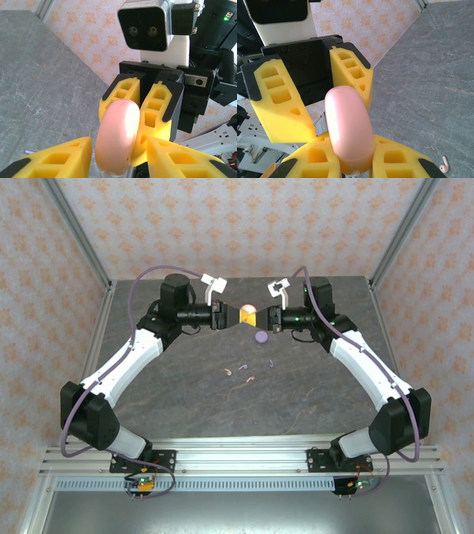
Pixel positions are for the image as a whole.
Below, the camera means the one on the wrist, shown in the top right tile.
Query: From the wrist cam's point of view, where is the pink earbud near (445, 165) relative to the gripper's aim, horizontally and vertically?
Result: 0.188 metres to the right; 0.210 metres down
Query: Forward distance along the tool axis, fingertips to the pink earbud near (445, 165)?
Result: about 0.133 metres
